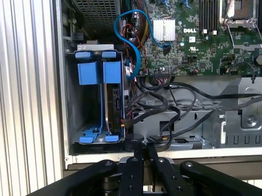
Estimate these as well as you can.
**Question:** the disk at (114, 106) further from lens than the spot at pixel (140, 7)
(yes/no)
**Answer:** No.

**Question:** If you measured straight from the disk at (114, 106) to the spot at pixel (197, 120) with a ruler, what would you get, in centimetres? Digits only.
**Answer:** 14.6

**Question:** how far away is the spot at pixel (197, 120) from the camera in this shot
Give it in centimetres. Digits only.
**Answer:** 26.6

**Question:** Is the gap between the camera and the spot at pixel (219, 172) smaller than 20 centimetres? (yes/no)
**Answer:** Yes.

